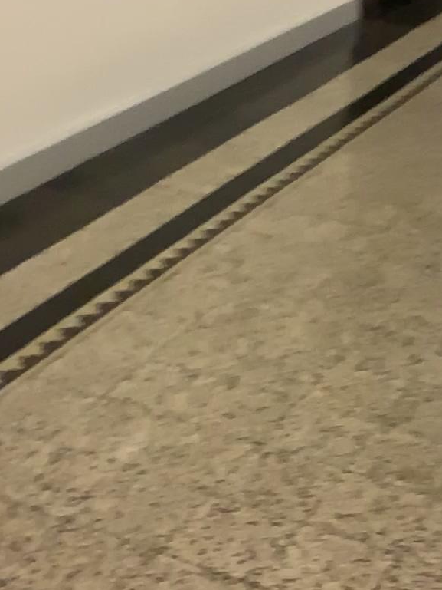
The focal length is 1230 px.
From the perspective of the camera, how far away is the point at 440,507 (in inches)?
93.9

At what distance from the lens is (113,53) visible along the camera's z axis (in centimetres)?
410

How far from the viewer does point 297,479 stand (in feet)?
8.14

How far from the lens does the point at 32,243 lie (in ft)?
11.6

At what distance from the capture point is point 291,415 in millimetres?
2693

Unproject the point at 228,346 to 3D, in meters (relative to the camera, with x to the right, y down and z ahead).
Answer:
(0.02, 0.12, 2.97)

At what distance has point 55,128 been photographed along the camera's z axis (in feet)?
12.9

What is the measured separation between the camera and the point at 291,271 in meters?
3.34

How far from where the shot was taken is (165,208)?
12.3 feet

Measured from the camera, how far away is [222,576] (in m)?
2.22
